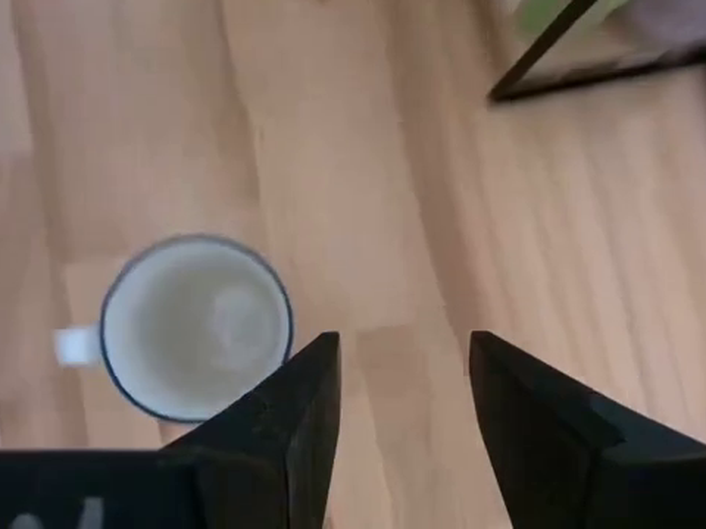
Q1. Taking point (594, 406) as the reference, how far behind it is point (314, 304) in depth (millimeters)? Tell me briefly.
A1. In this image, point (314, 304) is behind point (594, 406) by roughly 265 mm.

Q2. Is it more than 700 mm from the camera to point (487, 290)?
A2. No

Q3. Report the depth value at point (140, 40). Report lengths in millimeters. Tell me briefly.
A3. Relative to the camera, point (140, 40) sits at a depth of 338 mm.

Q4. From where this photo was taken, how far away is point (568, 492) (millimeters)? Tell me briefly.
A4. The range from the camera to point (568, 492) is 64 mm.

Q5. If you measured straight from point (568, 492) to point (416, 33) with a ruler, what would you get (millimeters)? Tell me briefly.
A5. The actual distance between point (568, 492) and point (416, 33) is close to 366 mm.

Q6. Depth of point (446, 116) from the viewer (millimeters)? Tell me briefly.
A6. The distance between the lens and point (446, 116) is 360 mm.

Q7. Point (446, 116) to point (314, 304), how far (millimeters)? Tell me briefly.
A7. A straight line from point (446, 116) to point (314, 304) would be 174 mm long.

